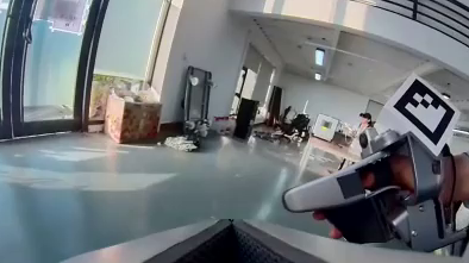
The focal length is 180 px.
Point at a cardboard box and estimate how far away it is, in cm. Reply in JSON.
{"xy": [132, 117], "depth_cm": 197.7}
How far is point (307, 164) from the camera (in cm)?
321.4
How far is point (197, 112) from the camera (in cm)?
315.9
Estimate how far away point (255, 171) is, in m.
2.250
